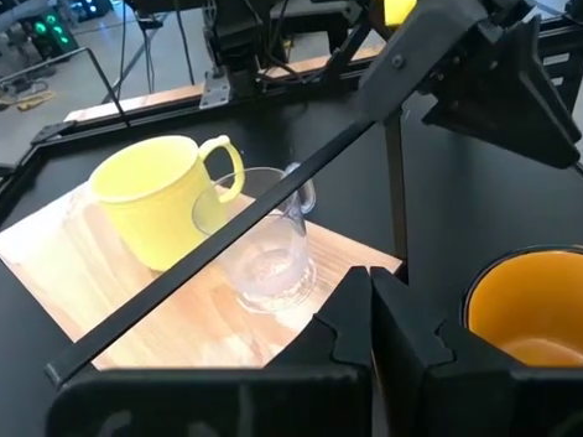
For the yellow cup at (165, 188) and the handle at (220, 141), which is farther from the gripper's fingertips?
the handle
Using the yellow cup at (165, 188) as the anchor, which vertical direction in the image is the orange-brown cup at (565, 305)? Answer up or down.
down
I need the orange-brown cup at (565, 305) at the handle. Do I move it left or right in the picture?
left
